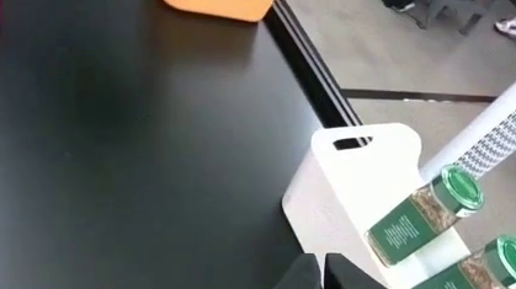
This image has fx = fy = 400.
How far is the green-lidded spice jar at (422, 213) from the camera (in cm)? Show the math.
Actual size ≈ 3.9 cm
Endpoints: (410, 196), (438, 234)
Apparent size = sqrt((438 - 410)^2 + (234 - 196)^2) = 47 px
Distance from the camera = focal length * actual size / apparent size = 400 * 3.9 / 47 = 33.2 cm
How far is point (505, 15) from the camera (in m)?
3.868
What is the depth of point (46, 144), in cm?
31.4
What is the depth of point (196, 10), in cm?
48.6
